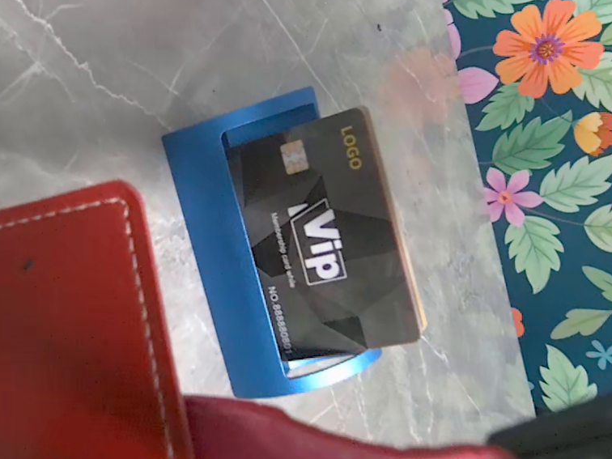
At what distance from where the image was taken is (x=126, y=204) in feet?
0.307

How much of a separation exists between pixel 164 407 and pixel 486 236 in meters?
0.552

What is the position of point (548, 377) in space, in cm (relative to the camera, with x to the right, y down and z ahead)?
(25.2, 15.3, 72.4)

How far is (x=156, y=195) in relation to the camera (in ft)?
0.662

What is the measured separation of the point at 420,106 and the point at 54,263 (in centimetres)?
44.7

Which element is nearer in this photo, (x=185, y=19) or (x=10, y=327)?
(x=10, y=327)

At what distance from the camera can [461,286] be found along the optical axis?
20.56 inches

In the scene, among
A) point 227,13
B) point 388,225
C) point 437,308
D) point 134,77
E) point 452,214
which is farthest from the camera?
point 452,214

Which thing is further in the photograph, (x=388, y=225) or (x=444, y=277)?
(x=444, y=277)

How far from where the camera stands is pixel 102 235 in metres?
0.093

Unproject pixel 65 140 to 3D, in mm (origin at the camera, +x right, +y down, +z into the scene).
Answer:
(-79, -28, 165)

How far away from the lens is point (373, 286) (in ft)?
0.738

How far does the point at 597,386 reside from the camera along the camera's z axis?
707 millimetres

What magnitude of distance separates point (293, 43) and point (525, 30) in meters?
0.415

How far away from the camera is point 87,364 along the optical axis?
0.310 ft

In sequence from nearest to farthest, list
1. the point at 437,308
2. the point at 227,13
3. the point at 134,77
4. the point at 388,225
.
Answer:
the point at 134,77, the point at 388,225, the point at 227,13, the point at 437,308

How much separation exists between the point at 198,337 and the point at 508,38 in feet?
1.842

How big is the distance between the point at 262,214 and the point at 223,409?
12.7cm

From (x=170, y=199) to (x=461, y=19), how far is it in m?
0.551

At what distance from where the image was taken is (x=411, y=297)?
8.84 inches

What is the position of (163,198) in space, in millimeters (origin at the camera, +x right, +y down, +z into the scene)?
(-56, -11, 205)

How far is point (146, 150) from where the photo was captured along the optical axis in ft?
0.655
